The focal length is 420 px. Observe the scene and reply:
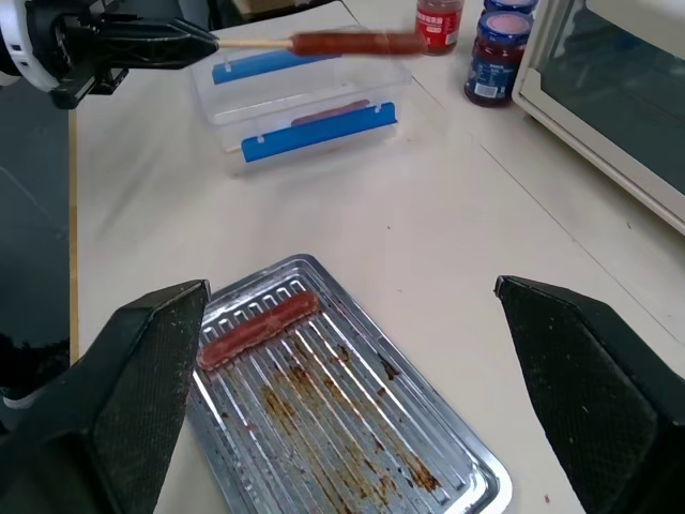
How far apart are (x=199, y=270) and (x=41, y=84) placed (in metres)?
0.161

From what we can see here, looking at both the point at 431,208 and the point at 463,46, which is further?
the point at 463,46

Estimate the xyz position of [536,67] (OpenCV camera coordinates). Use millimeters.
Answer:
(195, -183, 414)

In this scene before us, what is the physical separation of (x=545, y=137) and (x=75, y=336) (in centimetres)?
46.2

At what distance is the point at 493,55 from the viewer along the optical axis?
43.7cm

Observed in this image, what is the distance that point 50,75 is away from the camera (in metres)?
0.265

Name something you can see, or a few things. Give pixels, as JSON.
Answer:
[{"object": "stick", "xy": [255, 44]}]

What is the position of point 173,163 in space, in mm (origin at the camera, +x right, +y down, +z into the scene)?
(-164, -94, 432)

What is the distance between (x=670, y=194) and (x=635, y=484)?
1.161ft

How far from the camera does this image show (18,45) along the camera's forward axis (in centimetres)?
24.6

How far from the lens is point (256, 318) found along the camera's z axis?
29.3cm

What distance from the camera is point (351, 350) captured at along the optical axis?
0.295 meters

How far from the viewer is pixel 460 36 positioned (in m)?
0.572

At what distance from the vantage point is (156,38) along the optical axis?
0.274 metres

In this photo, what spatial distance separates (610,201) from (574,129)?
74 millimetres

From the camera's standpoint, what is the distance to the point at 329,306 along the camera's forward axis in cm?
31.5

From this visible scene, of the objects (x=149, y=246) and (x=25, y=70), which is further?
(x=149, y=246)

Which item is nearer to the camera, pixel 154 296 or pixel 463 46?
pixel 154 296
